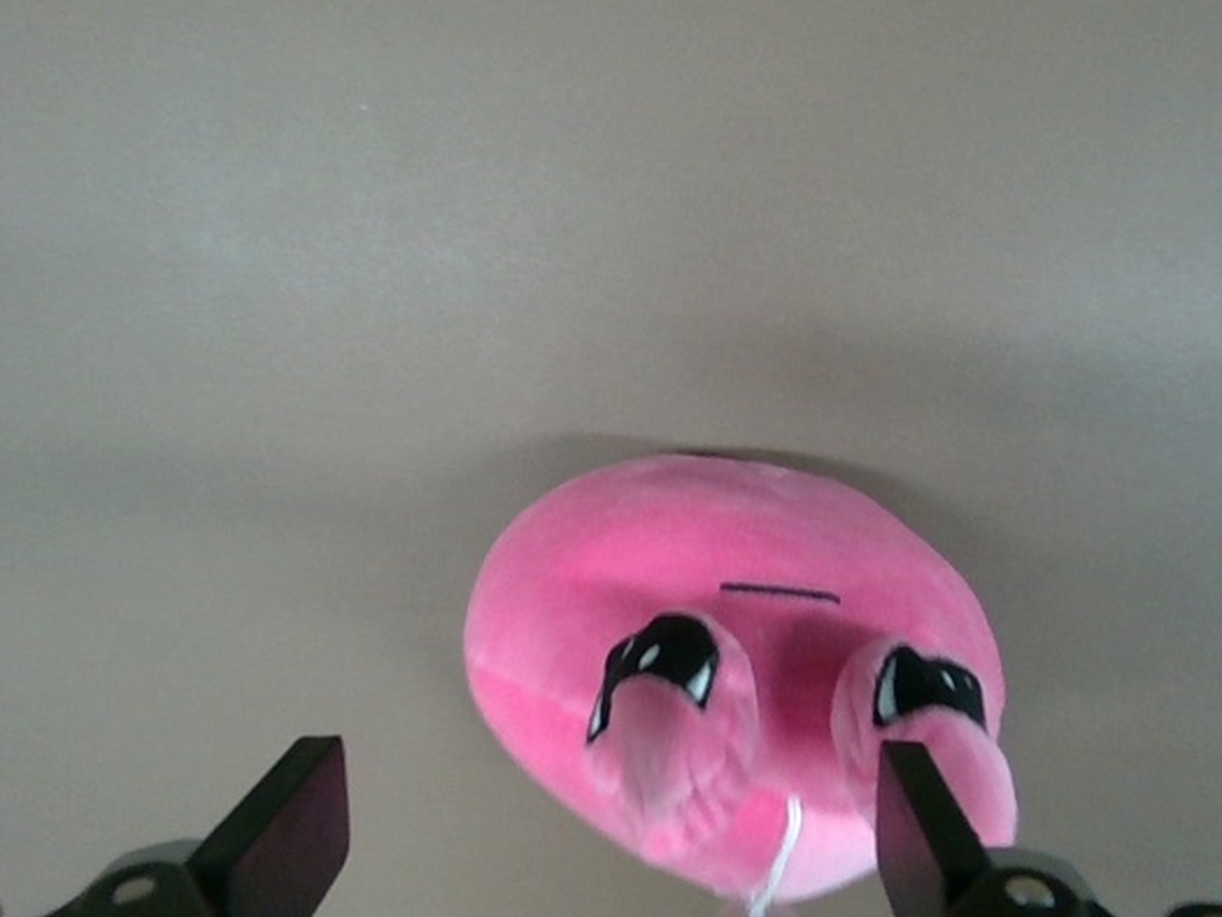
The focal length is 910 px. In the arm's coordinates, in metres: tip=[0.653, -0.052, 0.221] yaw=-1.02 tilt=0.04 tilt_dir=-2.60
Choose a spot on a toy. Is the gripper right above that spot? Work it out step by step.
Toy: at (704, 638)
Going straight down, the gripper lands at: (624, 690)
Error right in the image ≈ 0.020 m
Error up in the image ≈ 0.008 m
Image right, in the arm's axes = (cos(yaw), sin(yaw)) = (cos(-1.02), sin(-1.02)) = (0.523, -0.852)
Image up, in the arm's axes = (-sin(yaw), cos(yaw)) = (0.852, 0.523)
Move = error right · image right + error up · image up = 0.020 · (0.523, -0.852) + 0.008 · (0.852, 0.523) = (0.017, -0.013) m
Target = tip + move = (0.653, -0.052) + (0.017, -0.013) = (0.670, -0.065) m
Length of the move = √(0.017² + (-0.013)²) = 0.021 m
Lined up (within 0.02 m)? 0.021 ≥ 0.02, so no
